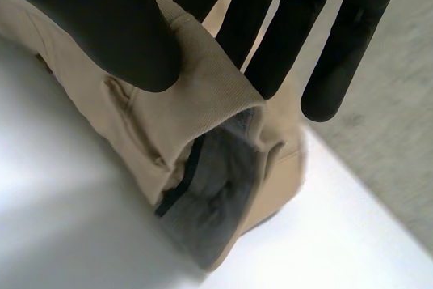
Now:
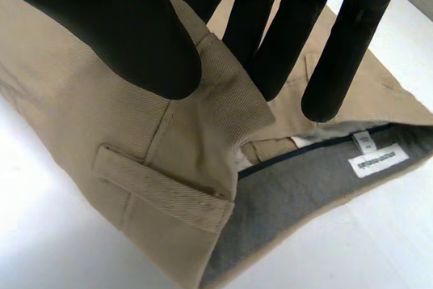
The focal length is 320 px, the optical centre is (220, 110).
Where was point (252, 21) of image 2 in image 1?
moved
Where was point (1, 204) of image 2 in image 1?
out of view
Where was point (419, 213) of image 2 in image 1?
out of view
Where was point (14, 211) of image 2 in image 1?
out of view
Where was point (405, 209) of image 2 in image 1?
out of view
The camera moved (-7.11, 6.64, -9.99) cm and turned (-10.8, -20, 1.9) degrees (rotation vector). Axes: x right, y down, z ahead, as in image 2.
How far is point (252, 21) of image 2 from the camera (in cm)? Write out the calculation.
In image 1: it moved, so can't triangulate
Depth by eye ~ 13.4 cm
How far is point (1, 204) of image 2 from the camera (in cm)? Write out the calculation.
In image 1: out of view, so can't triangulate
Depth by eye ~ 15.5 cm
